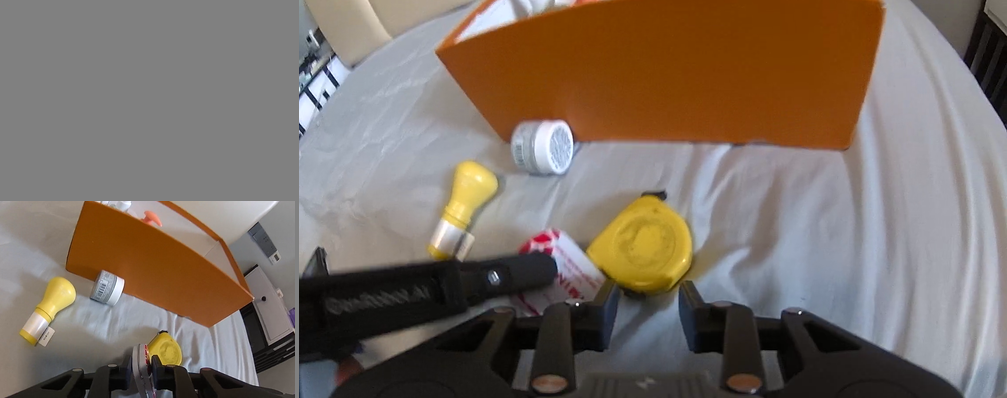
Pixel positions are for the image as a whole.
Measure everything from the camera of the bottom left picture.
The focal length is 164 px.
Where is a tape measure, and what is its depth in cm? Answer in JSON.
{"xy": [166, 350], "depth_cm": 21.2}
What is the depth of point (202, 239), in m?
0.366
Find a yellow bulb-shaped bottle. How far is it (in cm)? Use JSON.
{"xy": [50, 308], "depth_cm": 15.7}
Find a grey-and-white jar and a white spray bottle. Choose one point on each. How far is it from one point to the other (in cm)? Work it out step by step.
Grey-and-white jar: pixel (108, 288), depth ≈ 19.9 cm
White spray bottle: pixel (124, 202), depth ≈ 21.2 cm
Offset across the image ≈ 15.1 cm
Depth offset = 21.2 - 19.9 = 1.3 cm
Straight-line distance = √(offset across the image² + depth offset²) = √(15.1² + 1.3²) = 15.2 cm
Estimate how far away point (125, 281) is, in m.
0.230
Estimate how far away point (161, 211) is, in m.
0.314
